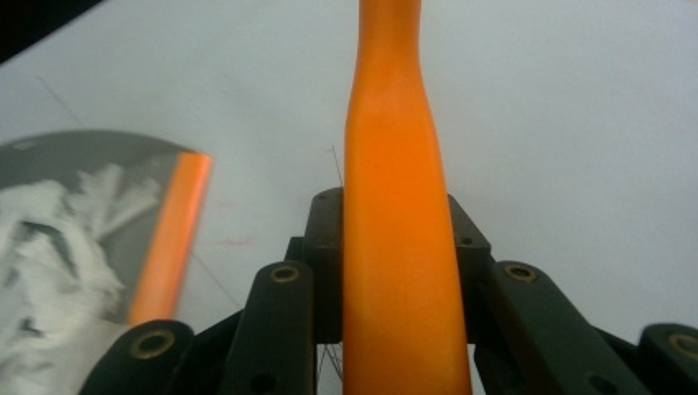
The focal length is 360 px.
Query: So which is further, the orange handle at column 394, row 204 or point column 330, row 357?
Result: point column 330, row 357
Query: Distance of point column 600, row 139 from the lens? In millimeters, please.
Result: 177 mm
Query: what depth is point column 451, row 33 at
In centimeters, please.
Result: 23.1 cm
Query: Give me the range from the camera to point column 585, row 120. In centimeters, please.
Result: 18.3 cm
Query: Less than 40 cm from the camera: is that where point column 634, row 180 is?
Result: yes
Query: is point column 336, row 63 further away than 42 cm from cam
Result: no
